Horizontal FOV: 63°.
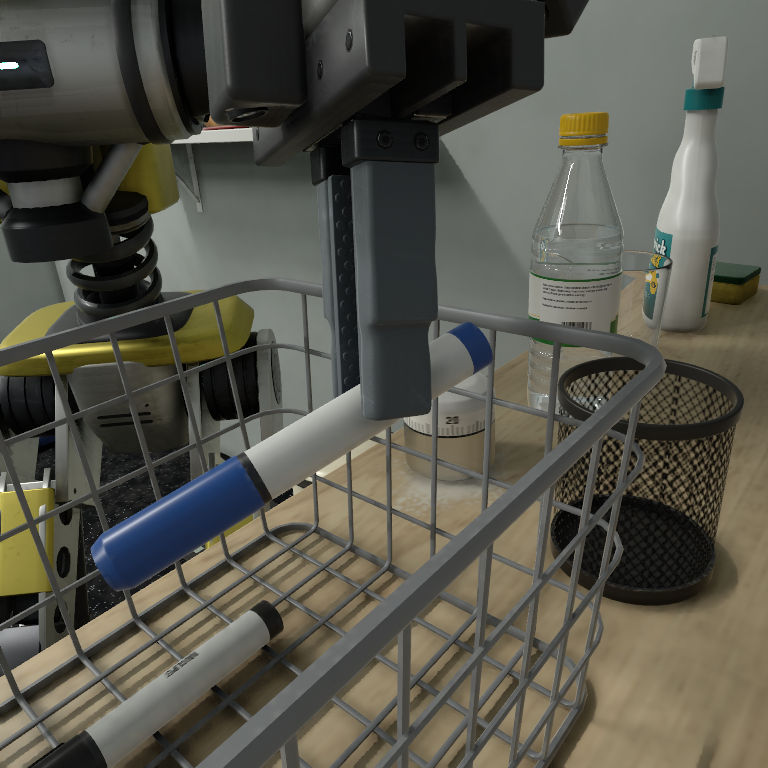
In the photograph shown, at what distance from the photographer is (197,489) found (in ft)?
0.594

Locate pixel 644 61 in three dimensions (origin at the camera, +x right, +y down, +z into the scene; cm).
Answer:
(37.2, -46.1, 90.0)

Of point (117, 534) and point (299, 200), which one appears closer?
point (117, 534)

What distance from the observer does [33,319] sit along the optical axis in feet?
2.522

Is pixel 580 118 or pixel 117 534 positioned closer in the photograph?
pixel 117 534

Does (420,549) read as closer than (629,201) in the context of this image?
Yes

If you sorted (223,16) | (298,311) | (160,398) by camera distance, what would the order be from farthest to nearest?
(298,311)
(160,398)
(223,16)

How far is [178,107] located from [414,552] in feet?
1.318

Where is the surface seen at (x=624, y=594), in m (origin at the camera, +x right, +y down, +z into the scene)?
(0.116, 0.101, 0.303)

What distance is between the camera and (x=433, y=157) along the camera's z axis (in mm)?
176

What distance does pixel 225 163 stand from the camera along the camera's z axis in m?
1.588

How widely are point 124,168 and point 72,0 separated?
13.5 centimetres

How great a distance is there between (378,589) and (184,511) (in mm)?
173

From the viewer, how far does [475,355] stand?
0.683 ft

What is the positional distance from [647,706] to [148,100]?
1.719 ft

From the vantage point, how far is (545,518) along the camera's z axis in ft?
0.507

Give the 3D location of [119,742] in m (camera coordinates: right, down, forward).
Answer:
(-0.099, 0.134, 0.235)

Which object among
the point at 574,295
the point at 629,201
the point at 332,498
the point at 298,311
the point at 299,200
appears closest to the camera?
the point at 332,498

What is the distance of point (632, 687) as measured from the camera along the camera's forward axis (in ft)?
0.863

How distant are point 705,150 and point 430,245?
536mm

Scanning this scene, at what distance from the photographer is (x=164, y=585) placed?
34.0 centimetres

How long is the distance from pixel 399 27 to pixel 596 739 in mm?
252

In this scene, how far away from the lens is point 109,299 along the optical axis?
71.2 centimetres
